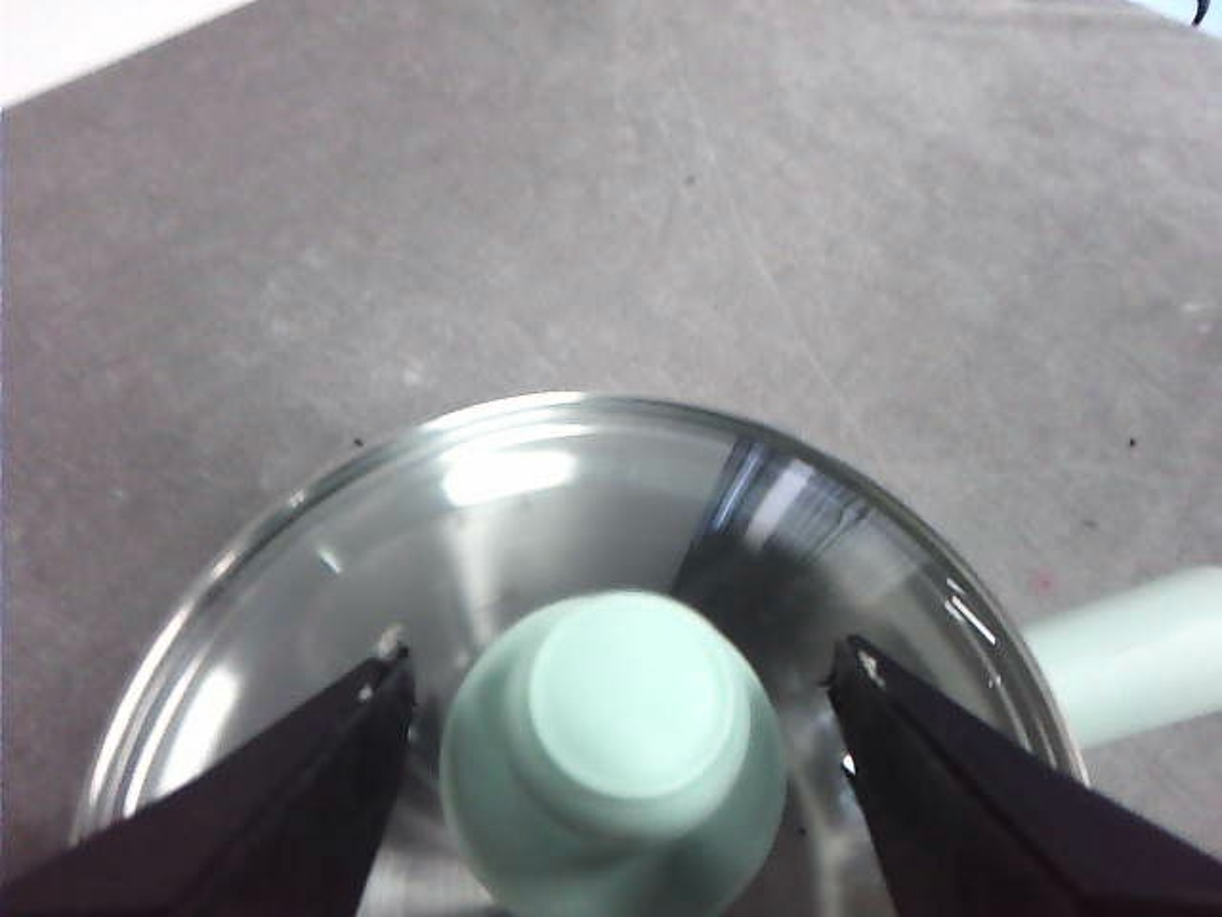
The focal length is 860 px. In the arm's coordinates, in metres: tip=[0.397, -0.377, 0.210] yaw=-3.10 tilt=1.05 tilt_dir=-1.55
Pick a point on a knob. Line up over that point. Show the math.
Knob: at (623, 744)
Where the gripper would land: (632, 667)
Offset right in the picture ≈ -0.002 m
Offset up in the picture ≈ -0.016 m
Picture right, in the arm's axes = (cos(yaw), sin(yaw)) = (cos(-3.10), sin(-3.10)) = (-0.999, -0.042)
Picture up, in the arm's axes = (-sin(yaw), cos(yaw)) = (0.042, -0.999)
Move = offset right * picture right + offset up * picture up = -0.002 * (-0.999, -0.042) + (-0.016) * (0.042, -0.999) = (0.001, 0.016) m
Goal = tip + move = (0.397, -0.377) + (0.001, 0.016) = (0.398, -0.361) m
Length of the move = sqrt(0.001^2 + 0.016^2) = 0.016 m
Already lined up (within 0.02 m)? 0.016 < 0.02, so yes
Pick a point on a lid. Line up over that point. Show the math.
Lid: at (554, 497)
Where the gripper would land: (632, 667)
Offset right in the picture ≈ -0.015 m
Offset up in the picture ≈ 0.052 m
Picture right, in the arm's axes = (cos(yaw), sin(yaw)) = (cos(-3.10), sin(-3.10)) = (-0.999, -0.042)
Picture up, in the arm's axes = (-sin(yaw), cos(yaw)) = (0.042, -0.999)
Move = offset right * picture right + offset up * picture up = -0.015 * (-0.999, -0.042) + 0.052 * (0.042, -0.999) = (0.017, -0.051) m
Goal = tip + move = (0.397, -0.377) + (0.017, -0.051) = (0.414, -0.428) m
Length of the move = sqrt(0.017^2 + (-0.051)^2) = 0.054 m
Already lined up (within 0.02 m)? 0.054 >= 0.02, so no
